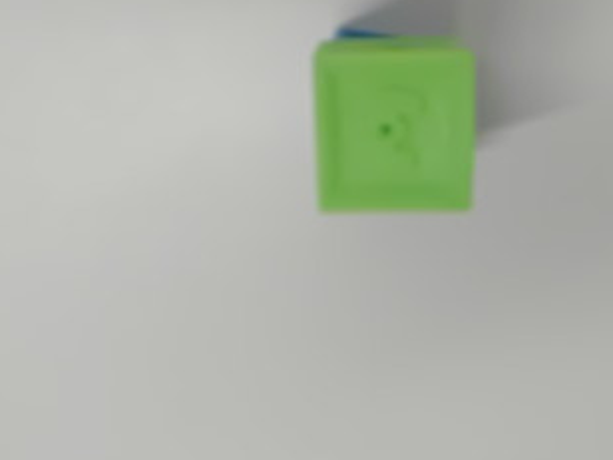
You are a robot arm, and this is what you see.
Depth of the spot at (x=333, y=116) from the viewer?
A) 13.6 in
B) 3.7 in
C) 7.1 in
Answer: A
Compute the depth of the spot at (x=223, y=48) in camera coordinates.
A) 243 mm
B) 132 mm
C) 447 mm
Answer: C
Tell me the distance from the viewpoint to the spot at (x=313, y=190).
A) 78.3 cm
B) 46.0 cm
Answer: B
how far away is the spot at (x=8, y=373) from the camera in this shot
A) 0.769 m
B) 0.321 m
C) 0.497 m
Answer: C
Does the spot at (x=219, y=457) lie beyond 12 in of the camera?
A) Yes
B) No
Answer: A
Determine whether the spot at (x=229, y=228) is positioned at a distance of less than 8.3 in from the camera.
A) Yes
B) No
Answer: B
